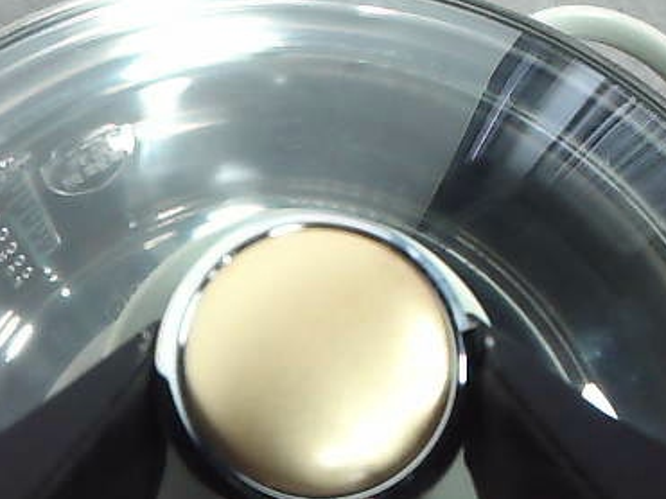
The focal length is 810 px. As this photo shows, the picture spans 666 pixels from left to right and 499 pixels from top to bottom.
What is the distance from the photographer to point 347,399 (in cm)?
11.1

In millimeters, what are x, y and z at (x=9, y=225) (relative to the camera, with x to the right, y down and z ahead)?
(-81, -6, 203)

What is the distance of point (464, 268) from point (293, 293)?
0.456ft

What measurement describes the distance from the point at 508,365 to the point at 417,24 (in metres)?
0.129

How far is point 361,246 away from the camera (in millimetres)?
119

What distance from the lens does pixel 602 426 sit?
97 millimetres

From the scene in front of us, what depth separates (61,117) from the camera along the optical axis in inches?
7.95

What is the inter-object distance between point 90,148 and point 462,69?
101 mm

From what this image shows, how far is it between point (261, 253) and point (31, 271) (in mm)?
115

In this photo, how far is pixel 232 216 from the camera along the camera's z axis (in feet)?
0.761

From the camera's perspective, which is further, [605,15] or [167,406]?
[605,15]

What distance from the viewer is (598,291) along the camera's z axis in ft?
0.748

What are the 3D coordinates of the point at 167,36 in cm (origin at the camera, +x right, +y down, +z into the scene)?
(-4.3, -5.6, 20.9)

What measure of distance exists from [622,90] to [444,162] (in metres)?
0.051

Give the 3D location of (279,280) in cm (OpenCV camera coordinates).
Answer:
(-0.8, 0.4, 11.6)

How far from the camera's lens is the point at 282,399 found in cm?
11.0

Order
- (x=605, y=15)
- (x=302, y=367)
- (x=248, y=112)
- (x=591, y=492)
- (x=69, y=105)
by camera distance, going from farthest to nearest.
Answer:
(x=605, y=15) > (x=248, y=112) > (x=69, y=105) > (x=302, y=367) > (x=591, y=492)

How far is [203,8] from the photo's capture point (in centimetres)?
21.1

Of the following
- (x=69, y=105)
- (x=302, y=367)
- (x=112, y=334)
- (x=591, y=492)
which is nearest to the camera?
(x=591, y=492)

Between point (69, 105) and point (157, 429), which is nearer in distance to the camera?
point (157, 429)

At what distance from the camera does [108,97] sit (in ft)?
0.680

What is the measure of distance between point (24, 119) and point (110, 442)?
0.386ft

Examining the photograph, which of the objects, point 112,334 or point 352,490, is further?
point 112,334
